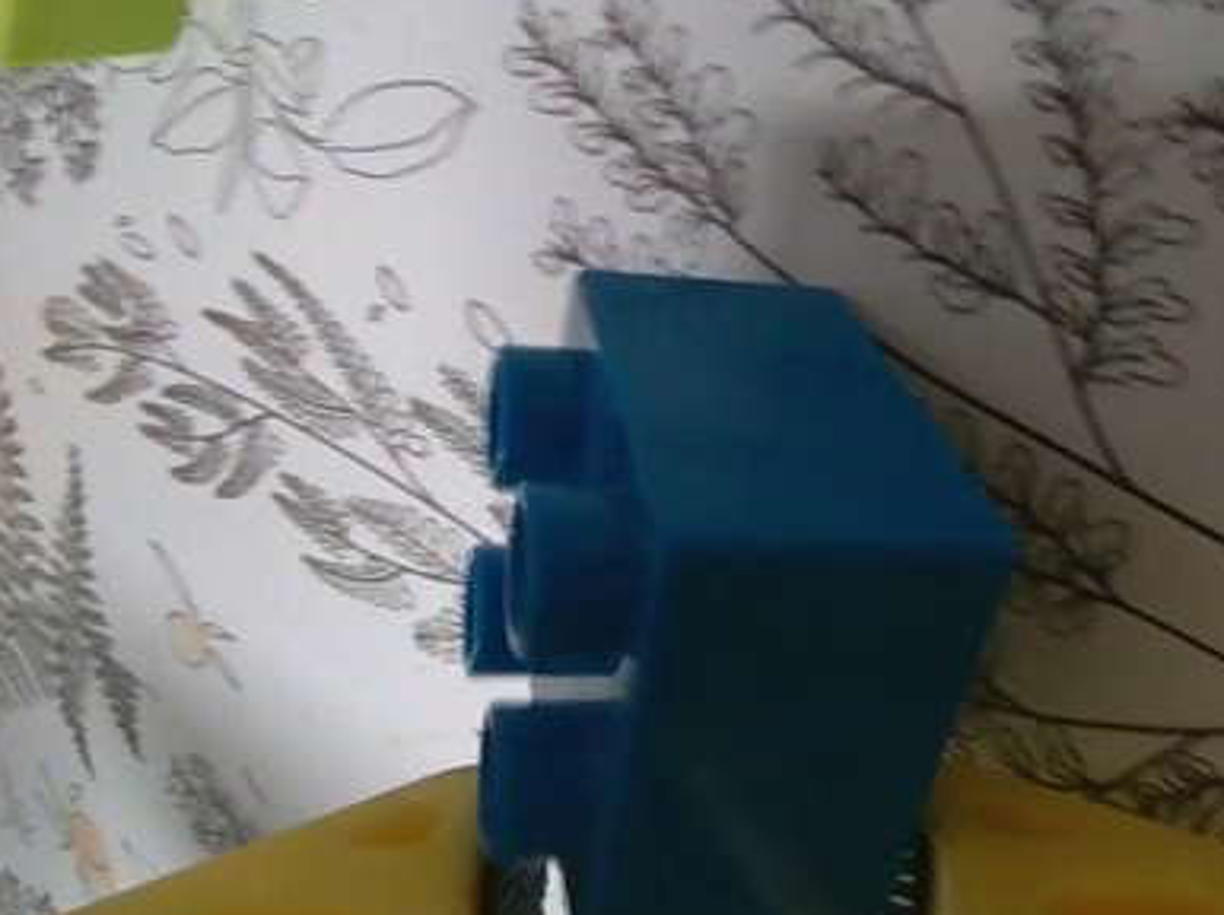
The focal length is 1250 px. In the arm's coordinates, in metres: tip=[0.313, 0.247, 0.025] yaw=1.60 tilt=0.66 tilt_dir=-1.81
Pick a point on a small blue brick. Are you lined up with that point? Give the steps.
Small blue brick: pixel (729, 614)
Spot straight below the gripper: (800, 734)
Gap right in the image ≈ 0.015 m (measured in the arm's xy plane; from this camera angle, the point appears left of the landing spot)
Gap up in the image ≈ 0.030 m
Image right, in the arm's axes = (cos(yaw), sin(yaw)) = (cos(1.60), sin(1.60)) = (-0.029, 1.000)
Image up, in the arm's axes = (-sin(yaw), cos(yaw)) = (-1.000, -0.029)
Move = gap right × image right + gap up × image up = 0.015 × (-0.029, 1.000) + 0.030 × (-1.000, -0.029) = (-0.030, 0.014) m
Goal = tip + move = (0.313, 0.247) + (-0.030, 0.014) = (0.283, 0.261) m
Distance to move = √((-0.030)² + 0.014²) = 0.033 m
Lined up (within 0.02 m)? 0.033 ≥ 0.02, so no
